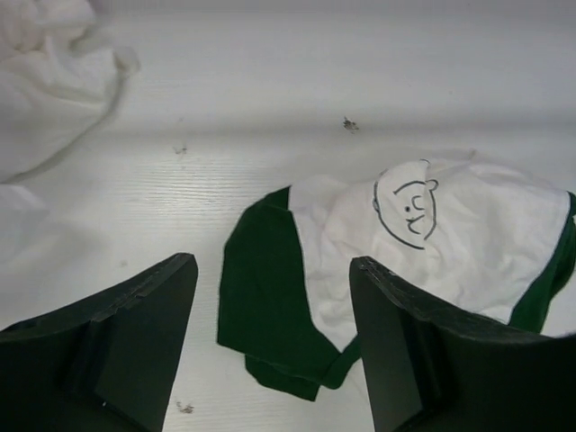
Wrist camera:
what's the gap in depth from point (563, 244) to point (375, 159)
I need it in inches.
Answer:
Estimated 4.8 inches.
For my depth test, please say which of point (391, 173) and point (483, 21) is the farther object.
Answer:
My answer is point (483, 21).
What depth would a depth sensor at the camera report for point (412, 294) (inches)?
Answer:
Estimated at 3.8 inches.
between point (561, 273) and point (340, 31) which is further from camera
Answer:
Point (340, 31) is farther.
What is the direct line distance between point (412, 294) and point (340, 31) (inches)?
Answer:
Roughly 16.9 inches in a straight line.
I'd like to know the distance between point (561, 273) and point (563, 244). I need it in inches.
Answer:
About 2.9 inches apart.
